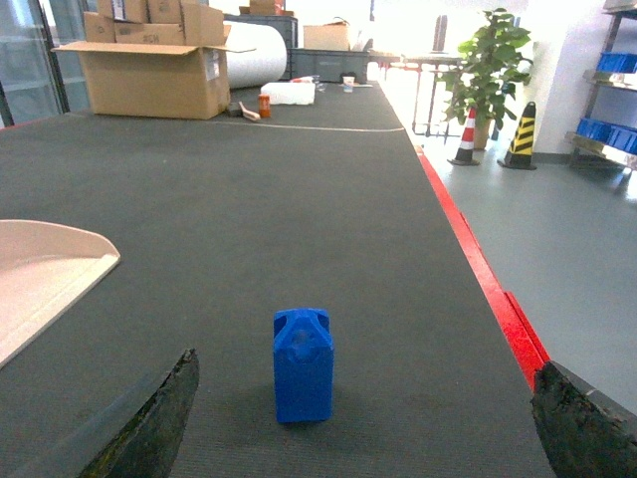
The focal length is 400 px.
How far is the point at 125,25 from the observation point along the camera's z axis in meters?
1.400

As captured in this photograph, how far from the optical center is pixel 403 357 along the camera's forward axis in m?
0.404

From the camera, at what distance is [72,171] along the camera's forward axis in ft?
2.994

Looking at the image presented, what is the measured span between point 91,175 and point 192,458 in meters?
0.802

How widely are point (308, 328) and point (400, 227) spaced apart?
0.446 m

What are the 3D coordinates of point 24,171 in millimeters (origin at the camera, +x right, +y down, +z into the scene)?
(-693, -176, 901)

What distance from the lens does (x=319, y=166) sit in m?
1.009

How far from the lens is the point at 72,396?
0.346m

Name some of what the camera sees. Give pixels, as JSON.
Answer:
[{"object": "potted plant", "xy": [482, 66]}, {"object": "white foam roll", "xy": [270, 66]}]

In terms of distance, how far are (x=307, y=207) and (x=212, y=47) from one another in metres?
0.985

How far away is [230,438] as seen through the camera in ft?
1.026

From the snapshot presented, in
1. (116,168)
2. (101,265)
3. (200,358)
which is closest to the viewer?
(200,358)

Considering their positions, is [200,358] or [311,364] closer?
[311,364]

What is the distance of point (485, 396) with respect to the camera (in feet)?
1.182

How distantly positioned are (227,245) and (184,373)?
0.543 meters

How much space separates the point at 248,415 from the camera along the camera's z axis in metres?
0.332

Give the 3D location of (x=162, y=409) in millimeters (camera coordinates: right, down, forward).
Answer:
(-34, 33, 81)
